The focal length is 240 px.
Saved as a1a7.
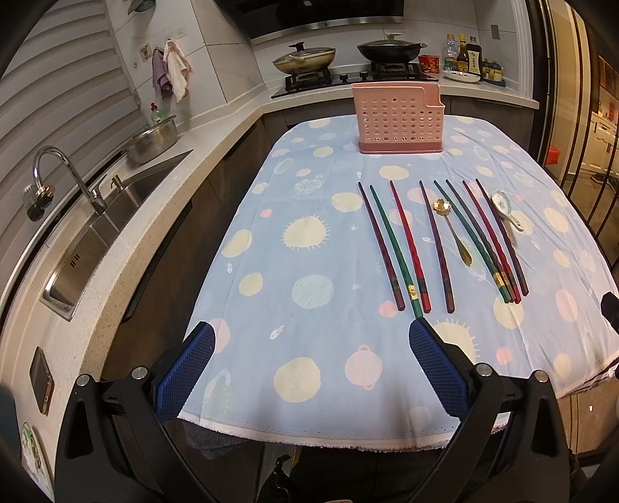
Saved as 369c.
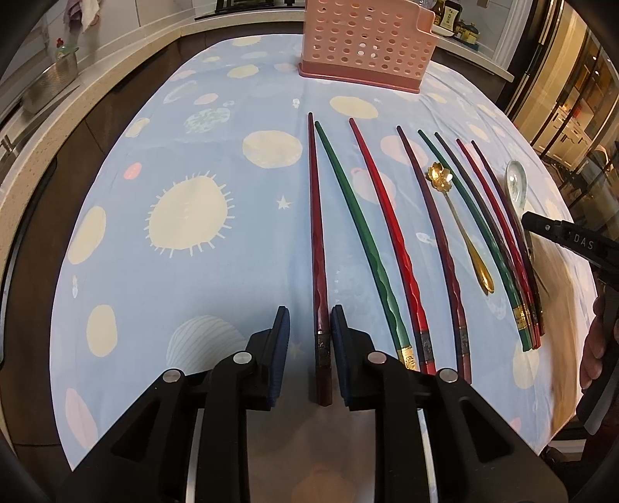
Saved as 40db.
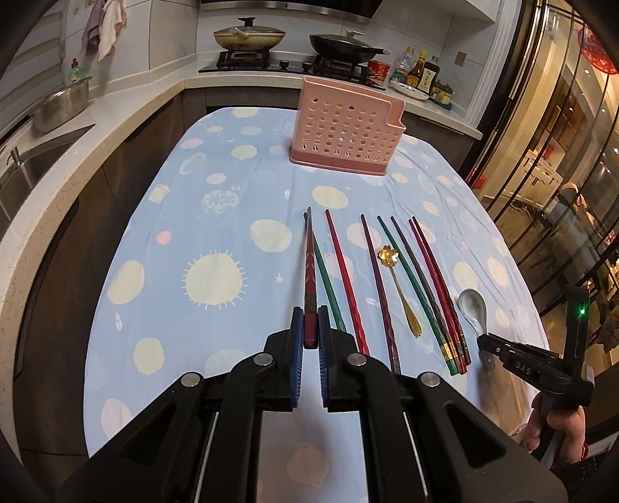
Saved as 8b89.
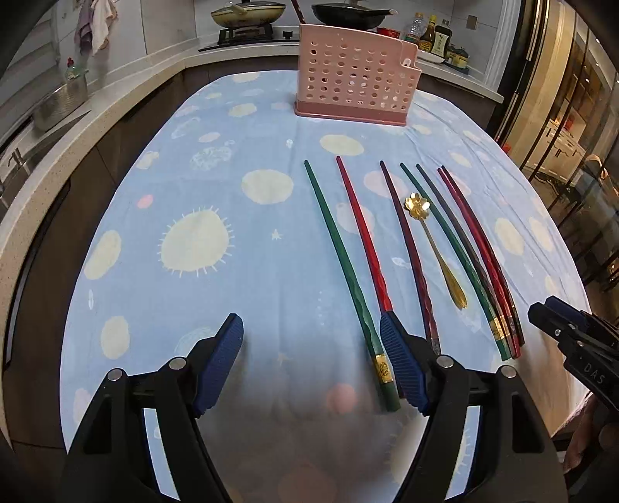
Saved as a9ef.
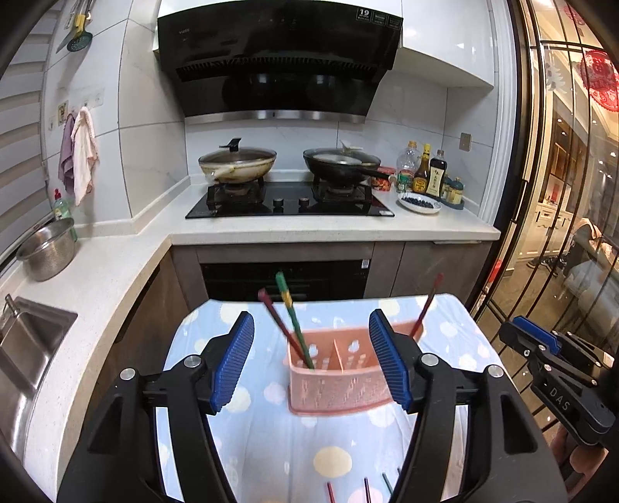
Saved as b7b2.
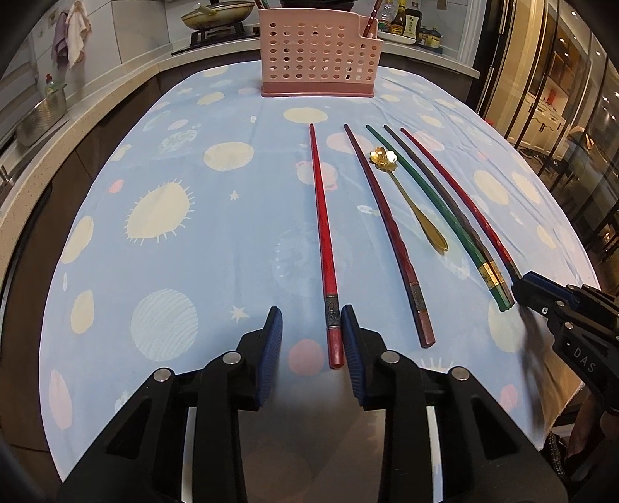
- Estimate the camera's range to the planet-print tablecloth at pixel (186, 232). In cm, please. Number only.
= 15.6
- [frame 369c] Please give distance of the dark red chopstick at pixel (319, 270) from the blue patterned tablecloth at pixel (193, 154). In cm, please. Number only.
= 14.7
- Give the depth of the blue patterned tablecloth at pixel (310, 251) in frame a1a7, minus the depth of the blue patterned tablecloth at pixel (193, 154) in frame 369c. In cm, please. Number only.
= 13.5
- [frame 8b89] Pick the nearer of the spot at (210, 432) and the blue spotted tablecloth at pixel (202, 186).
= spot at (210, 432)
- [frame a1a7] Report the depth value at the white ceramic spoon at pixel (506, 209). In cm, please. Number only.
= 27.7
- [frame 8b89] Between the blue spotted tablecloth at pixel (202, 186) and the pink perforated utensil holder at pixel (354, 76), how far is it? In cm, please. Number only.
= 25.3
